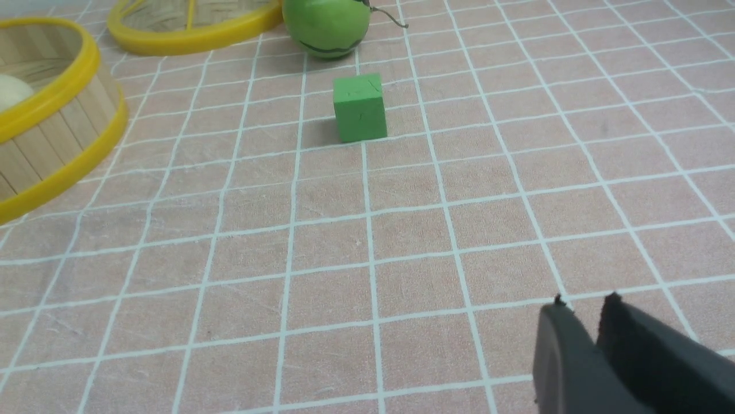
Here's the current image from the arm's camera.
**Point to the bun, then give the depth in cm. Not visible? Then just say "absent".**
<13, 92>, 38.2cm

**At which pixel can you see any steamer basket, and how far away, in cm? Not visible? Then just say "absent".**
<51, 144>, 37.0cm

